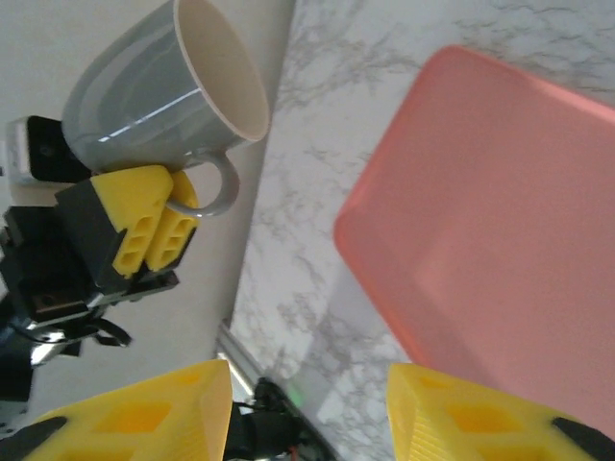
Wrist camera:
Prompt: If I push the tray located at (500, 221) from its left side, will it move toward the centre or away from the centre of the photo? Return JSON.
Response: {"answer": "away from the centre"}

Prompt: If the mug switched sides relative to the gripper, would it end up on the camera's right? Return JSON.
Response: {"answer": "yes"}

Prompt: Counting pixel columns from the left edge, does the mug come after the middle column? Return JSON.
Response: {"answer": "no"}

